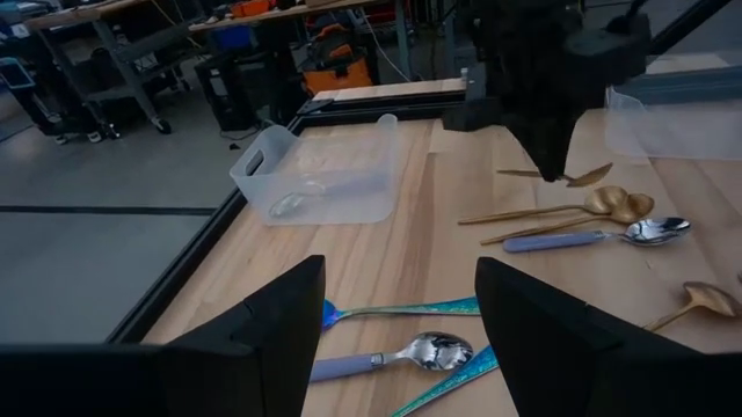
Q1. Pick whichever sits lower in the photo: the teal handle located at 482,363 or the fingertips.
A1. In the photo, the teal handle located at 482,363 appears lower than the fingertips.

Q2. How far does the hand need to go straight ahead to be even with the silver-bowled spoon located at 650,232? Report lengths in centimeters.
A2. 22.9 cm more.

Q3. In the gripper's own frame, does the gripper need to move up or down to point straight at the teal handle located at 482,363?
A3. In the gripper frame, pointing straight at the teal handle located at 482,363 requires the gripper to move down.

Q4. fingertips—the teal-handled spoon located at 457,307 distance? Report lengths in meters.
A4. Approximately 0.246 m.

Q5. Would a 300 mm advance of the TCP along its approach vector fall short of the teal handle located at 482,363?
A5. No.

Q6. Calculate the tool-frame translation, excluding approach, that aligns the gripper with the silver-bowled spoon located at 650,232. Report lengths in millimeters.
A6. It's 252 mm right and 83 mm down in the gripper's frame.

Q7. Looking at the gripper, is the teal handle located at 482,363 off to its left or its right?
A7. The teal handle located at 482,363? right.

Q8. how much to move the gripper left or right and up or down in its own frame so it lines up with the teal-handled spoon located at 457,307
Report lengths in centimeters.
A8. To line the gripper up with the teal-handled spoon located at 457,307 in its own frame, it should move 6.5 cm right and 14.1 cm down.

